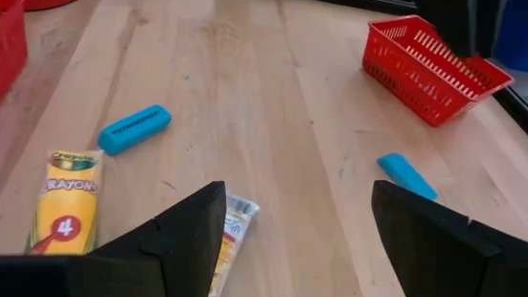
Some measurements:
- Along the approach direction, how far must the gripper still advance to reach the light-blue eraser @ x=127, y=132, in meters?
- 0.132 meters
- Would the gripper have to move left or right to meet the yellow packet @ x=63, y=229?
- Left
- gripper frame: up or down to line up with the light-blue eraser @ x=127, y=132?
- Down
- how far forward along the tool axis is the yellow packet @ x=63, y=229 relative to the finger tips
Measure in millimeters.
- 48 millimeters
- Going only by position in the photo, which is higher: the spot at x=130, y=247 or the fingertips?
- The fingertips
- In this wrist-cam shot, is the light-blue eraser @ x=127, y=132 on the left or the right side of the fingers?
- Left
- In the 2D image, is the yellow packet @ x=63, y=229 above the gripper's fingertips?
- No
